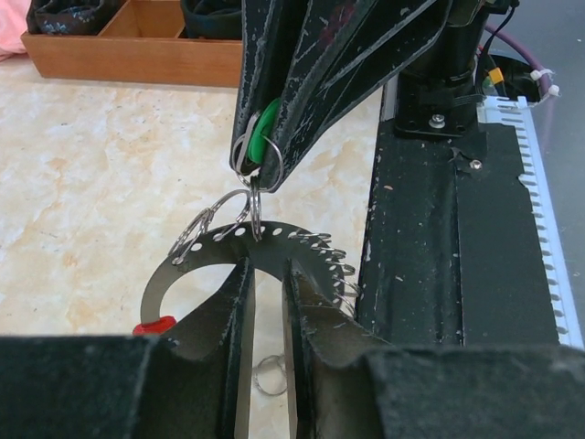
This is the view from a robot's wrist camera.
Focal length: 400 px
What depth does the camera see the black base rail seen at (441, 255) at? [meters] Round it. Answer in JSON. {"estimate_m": 0.28}
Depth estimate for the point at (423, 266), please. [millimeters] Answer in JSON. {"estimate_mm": 273}
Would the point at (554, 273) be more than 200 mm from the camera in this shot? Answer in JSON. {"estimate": true}
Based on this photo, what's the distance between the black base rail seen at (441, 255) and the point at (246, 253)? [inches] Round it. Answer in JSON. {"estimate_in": 7}
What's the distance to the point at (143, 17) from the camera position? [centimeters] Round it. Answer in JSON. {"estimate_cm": 45}
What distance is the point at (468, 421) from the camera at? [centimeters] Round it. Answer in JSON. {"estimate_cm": 3}
